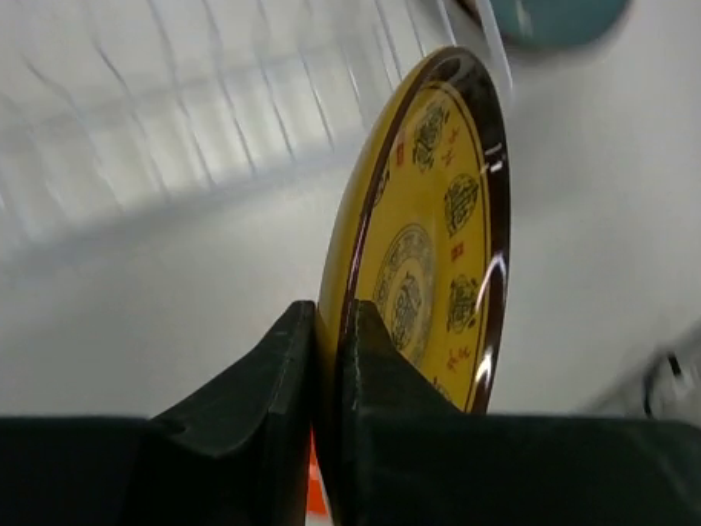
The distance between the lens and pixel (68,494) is 0.03 m.
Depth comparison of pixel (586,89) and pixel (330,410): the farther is pixel (586,89).
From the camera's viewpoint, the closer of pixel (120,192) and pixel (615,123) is pixel (120,192).
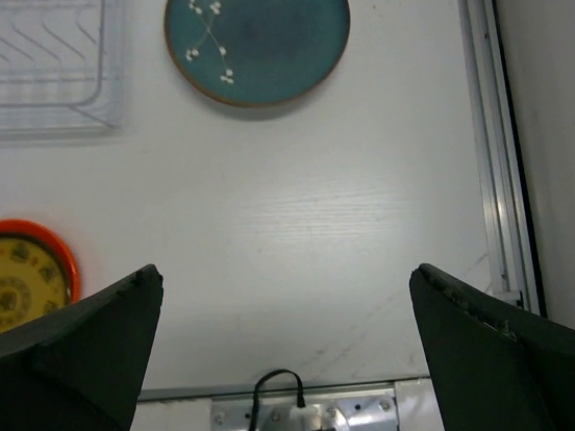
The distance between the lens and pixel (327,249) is 0.47 m.
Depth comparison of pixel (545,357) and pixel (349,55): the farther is pixel (349,55).
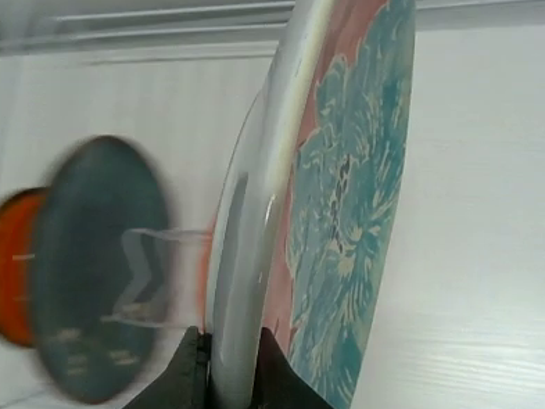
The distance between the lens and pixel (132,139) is 0.59 m.
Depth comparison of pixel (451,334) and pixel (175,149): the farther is pixel (175,149).
